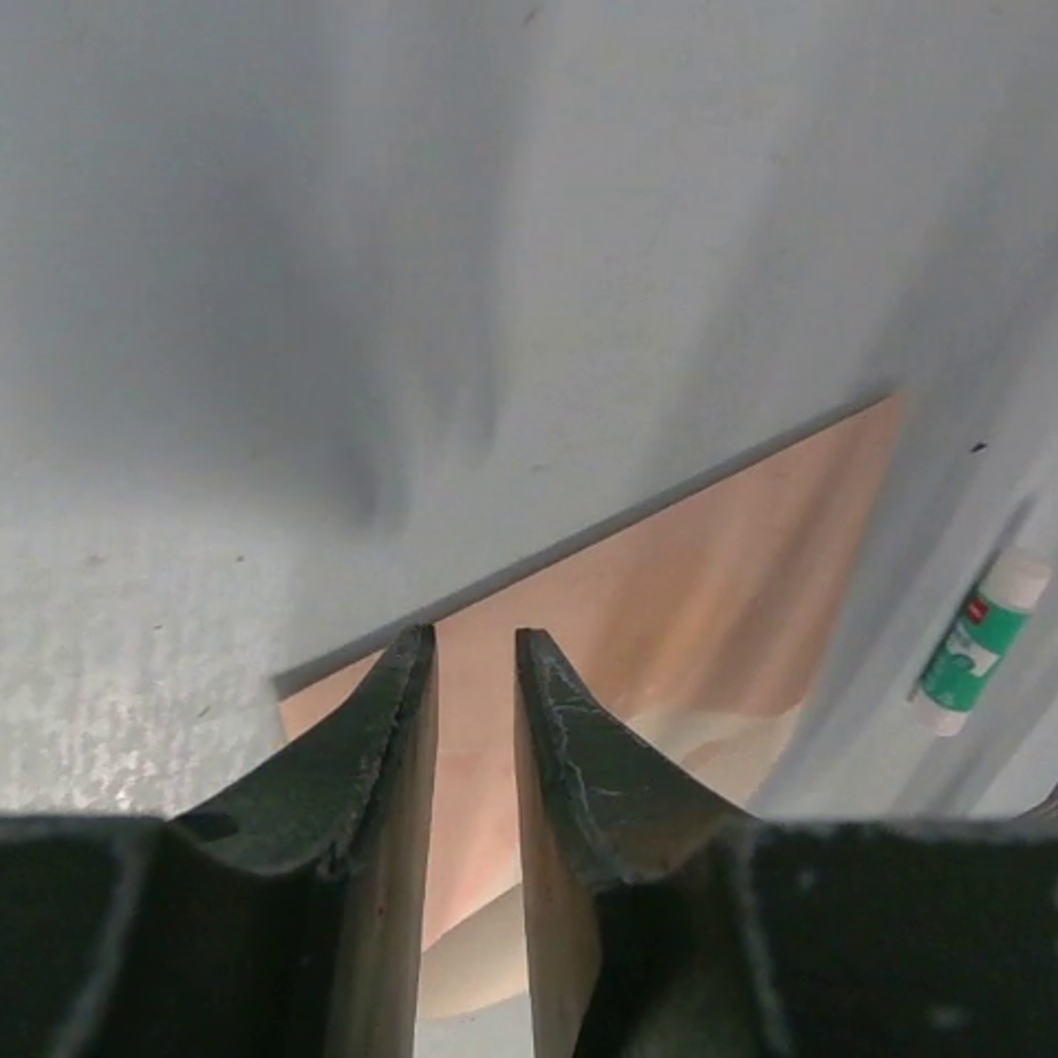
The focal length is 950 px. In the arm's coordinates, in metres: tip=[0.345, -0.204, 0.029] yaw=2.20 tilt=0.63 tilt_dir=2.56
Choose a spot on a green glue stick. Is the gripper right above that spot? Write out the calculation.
Green glue stick: at (999, 607)
Where the gripper would land: (406, 581)
Error right in the image ≈ 0.224 m
Error up in the image ≈ -0.115 m
Image right, in the arm's axes = (cos(yaw), sin(yaw)) = (cos(2.20), sin(2.20)) = (-0.589, 0.808)
Image up, in the arm's axes = (-sin(yaw), cos(yaw)) = (-0.808, -0.589)
Move = error right × image right + error up × image up = 0.224 × (-0.589, 0.808) + (-0.115) × (-0.808, -0.589) = (-0.039, 0.249) m
Target = tip + move = (0.345, -0.204) + (-0.039, 0.249) = (0.306, 0.045) m
Distance to move = √((-0.039)² + 0.249²) = 0.252 m
Lined up (within 0.02 m)? 0.252 ≥ 0.02, so no
